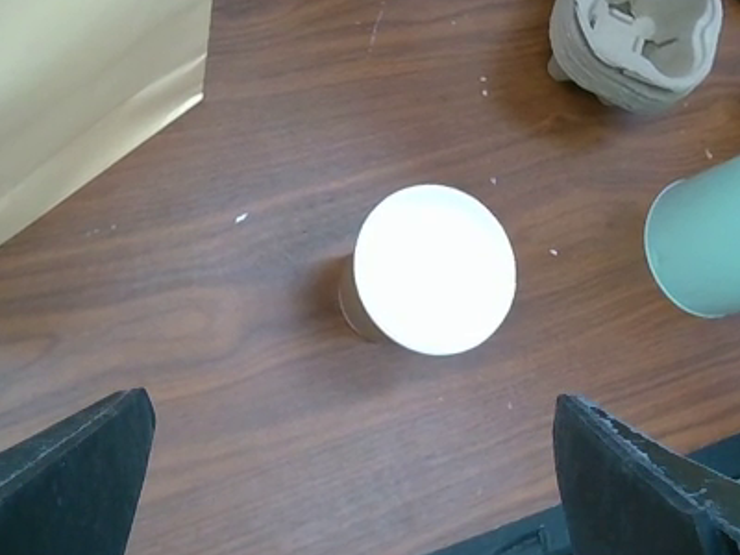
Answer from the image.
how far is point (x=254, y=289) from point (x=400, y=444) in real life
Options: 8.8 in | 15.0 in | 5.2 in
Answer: 5.2 in
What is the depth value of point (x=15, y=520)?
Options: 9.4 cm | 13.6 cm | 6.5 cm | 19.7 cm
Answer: 9.4 cm
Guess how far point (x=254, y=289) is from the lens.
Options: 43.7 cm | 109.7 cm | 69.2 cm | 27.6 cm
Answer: 43.7 cm
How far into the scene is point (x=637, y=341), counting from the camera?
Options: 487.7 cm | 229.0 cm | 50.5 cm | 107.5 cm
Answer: 50.5 cm
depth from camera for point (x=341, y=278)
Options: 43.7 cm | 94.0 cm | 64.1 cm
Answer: 43.7 cm
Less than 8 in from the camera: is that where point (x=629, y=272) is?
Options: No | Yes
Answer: No
